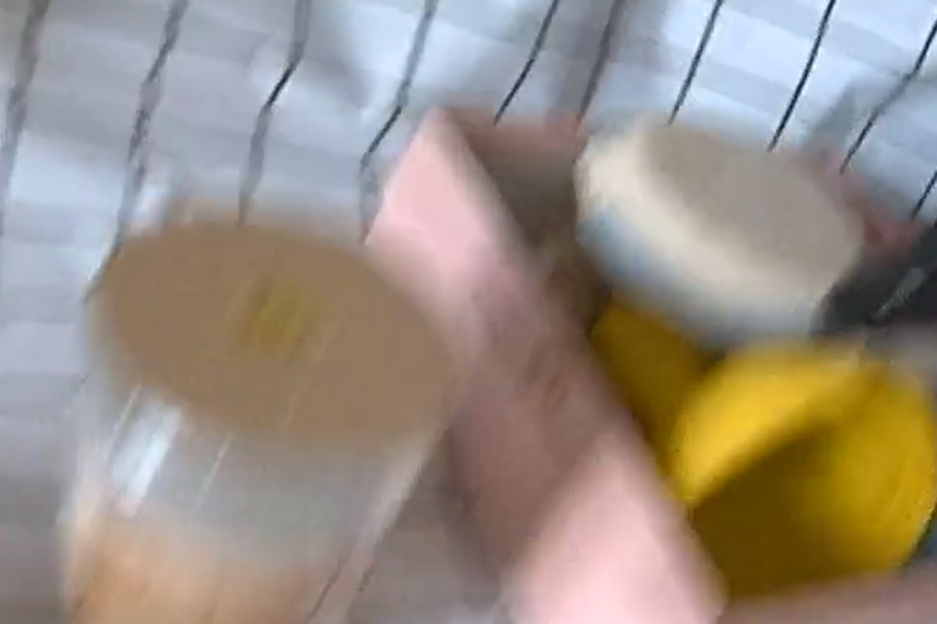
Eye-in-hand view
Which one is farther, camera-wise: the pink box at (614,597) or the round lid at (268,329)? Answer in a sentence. My answer is the pink box.
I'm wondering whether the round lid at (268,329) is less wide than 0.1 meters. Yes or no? Yes
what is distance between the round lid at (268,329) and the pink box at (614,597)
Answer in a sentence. My estimate is 0.112 meters.
